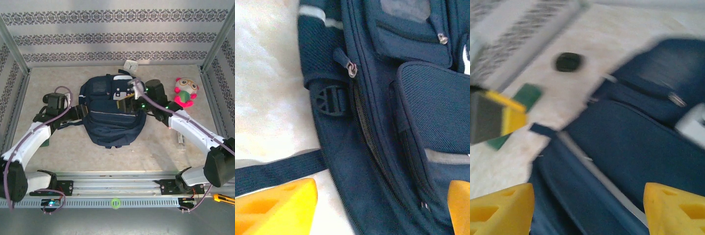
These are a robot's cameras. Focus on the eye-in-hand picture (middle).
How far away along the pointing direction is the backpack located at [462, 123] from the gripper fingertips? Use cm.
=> 10.4 cm.
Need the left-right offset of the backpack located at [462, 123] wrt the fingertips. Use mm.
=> 81 mm to the right.
